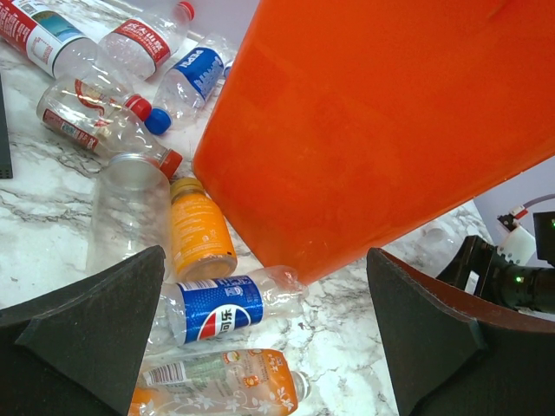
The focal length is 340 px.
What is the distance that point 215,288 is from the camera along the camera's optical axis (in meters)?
0.320

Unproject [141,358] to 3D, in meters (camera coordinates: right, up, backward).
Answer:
(-0.052, -0.054, -0.126)

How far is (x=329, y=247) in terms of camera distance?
34.5cm

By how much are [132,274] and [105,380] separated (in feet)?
0.109

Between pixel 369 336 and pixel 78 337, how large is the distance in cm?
43.6

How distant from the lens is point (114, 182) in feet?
1.117

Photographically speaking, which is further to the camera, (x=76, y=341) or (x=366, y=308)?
(x=366, y=308)

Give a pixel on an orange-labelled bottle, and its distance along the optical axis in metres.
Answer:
(218, 382), 0.296 metres

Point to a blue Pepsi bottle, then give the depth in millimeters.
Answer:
(218, 309), 308 millimeters

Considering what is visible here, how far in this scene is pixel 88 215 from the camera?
349 mm

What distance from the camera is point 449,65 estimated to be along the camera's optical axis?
0.690 feet

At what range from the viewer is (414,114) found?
0.237 metres

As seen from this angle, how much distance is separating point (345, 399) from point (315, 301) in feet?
0.388

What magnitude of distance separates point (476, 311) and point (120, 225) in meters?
0.317

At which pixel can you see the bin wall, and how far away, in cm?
(390, 131), 25.3 cm

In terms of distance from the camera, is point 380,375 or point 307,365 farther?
point 380,375

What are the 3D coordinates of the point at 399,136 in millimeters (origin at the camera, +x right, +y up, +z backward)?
(88, 56, -251)

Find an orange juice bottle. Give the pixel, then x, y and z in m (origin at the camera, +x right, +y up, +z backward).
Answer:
(200, 230), at (-0.080, -0.018, -0.341)

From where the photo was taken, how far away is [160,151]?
39.6cm

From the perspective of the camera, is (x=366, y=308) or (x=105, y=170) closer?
(x=105, y=170)

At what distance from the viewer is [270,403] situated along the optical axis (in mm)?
297
